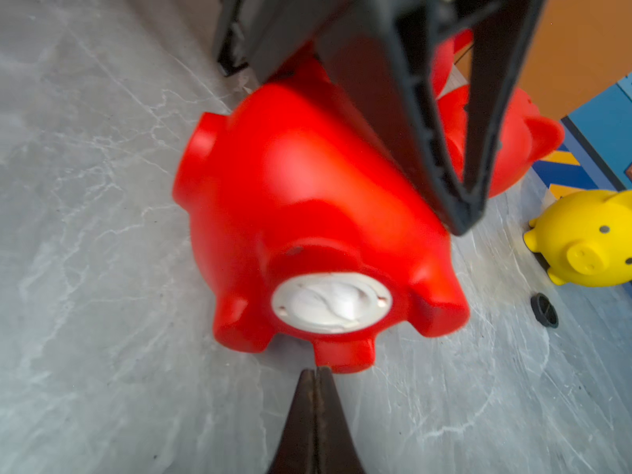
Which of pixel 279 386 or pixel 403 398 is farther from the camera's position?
pixel 403 398

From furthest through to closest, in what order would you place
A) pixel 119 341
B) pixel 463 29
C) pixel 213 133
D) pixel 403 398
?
1. pixel 403 398
2. pixel 119 341
3. pixel 213 133
4. pixel 463 29

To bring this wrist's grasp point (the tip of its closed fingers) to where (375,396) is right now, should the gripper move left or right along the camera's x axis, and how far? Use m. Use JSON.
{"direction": "right", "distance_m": 0.035}

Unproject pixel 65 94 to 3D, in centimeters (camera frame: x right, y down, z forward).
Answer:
(-13.8, -7.3, 14.6)

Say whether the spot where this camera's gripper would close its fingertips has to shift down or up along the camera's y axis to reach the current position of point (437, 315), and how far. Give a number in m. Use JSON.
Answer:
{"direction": "up", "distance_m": 0.024}

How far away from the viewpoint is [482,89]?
0.267ft

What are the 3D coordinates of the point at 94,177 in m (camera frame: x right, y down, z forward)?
(-0.114, -0.029, 0.136)

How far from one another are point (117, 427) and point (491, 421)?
0.768 feet

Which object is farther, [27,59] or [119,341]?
[27,59]

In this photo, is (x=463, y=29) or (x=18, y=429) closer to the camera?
(x=463, y=29)

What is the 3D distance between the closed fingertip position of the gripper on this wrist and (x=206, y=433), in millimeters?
62

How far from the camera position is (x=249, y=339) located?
10.4 centimetres

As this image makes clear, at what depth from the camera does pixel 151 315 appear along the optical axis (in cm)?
12.5

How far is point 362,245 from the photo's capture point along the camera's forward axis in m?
0.079

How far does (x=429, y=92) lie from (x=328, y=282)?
55mm

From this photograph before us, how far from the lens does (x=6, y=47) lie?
0.140m

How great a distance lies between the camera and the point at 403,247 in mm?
83

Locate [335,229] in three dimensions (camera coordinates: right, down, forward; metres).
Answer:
(0.006, -0.002, 0.077)

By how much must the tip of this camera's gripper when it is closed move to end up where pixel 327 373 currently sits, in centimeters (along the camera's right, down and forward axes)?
(0.3, -0.6, -0.7)

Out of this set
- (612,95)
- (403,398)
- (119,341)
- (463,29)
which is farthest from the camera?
(612,95)

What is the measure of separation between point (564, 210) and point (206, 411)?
40.7cm

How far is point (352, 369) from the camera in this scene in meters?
0.124

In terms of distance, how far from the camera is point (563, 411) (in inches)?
9.61

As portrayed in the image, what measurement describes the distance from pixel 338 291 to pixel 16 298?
127 millimetres

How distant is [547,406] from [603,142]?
0.452 metres

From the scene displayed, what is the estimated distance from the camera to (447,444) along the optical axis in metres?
0.173

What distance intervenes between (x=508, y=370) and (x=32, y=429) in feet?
0.989
